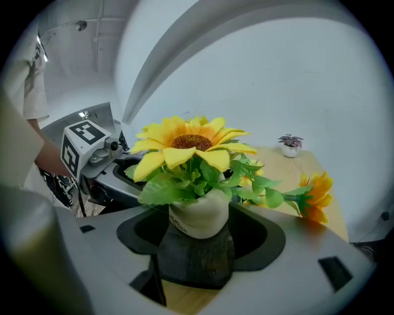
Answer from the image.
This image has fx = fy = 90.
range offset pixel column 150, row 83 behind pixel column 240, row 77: 0.45 m
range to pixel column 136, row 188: 0.12 m
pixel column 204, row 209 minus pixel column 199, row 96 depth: -0.43 m
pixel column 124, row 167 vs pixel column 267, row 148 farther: pixel column 267, row 148
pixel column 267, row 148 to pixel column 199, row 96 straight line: 0.48 m
